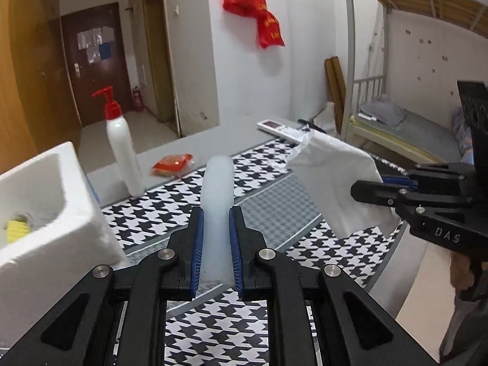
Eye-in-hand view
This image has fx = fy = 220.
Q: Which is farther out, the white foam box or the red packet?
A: red packet
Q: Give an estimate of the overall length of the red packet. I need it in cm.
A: 7.9
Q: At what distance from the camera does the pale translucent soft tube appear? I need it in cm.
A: 14.1
